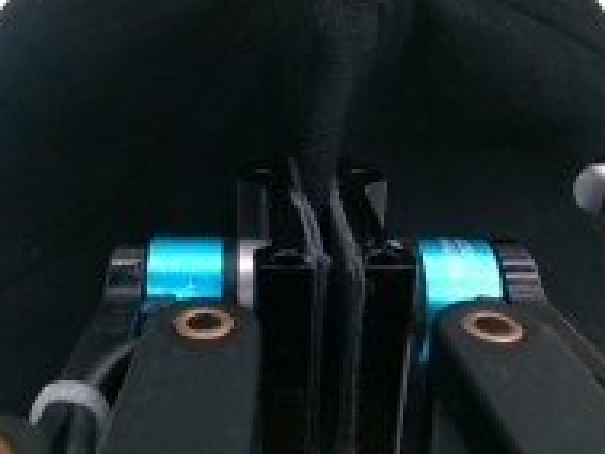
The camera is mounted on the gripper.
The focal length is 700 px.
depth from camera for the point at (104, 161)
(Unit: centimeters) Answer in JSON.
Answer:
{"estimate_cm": 11.8}
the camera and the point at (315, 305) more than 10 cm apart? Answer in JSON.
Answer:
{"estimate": false}
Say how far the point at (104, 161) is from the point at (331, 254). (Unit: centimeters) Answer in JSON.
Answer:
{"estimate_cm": 4.9}
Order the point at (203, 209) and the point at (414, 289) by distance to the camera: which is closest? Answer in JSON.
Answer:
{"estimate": "point at (414, 289)"}
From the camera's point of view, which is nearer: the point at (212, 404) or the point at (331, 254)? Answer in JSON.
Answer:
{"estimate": "point at (212, 404)"}
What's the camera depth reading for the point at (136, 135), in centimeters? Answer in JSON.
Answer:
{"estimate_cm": 11.5}
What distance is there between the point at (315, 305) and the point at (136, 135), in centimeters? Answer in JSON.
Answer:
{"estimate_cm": 4.9}
